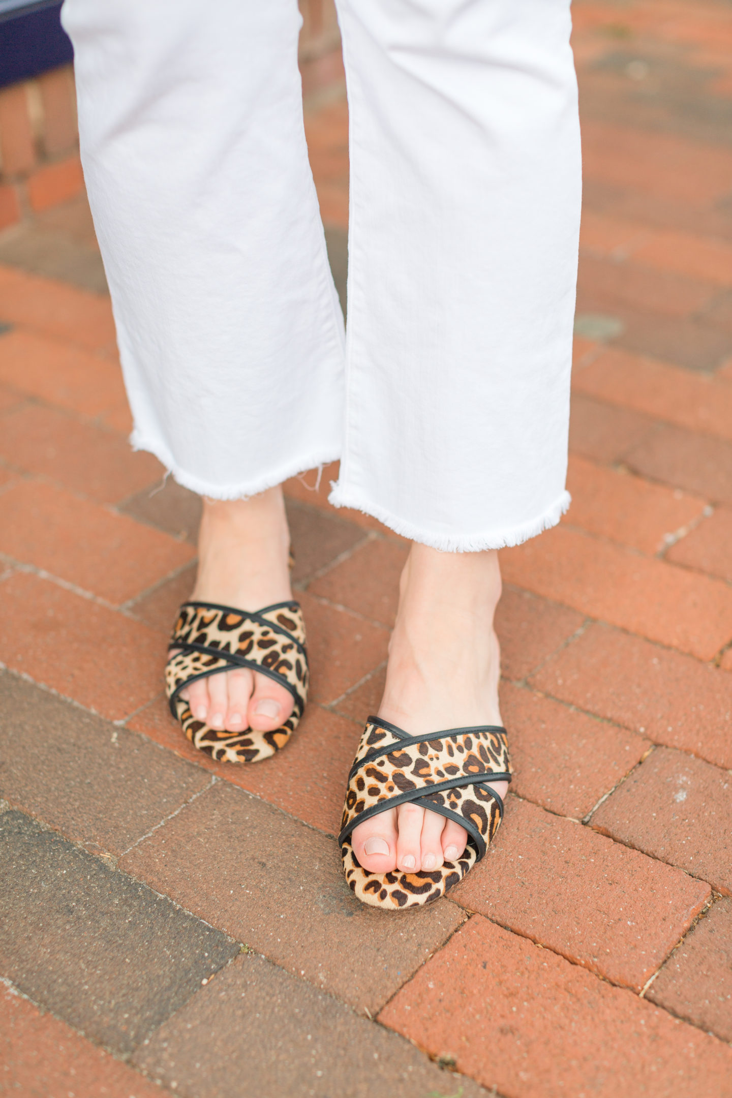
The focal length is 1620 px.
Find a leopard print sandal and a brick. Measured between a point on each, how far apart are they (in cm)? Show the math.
Leopard print sandal: at (428, 787), depth ≈ 96.1 cm
Brick: at (284, 897), depth ≈ 94.0 cm
Gap in the image plane ≈ 10.4 cm
Depth gap = 96.1 − 94.0 = 2.1 cm
Total distance = √(gap in the image plane² + depth gap²) = √(10.4² + 2.1²) = 10.6 cm
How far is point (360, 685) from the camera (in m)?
1.094
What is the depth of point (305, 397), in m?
1.020
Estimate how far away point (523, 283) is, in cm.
88.9
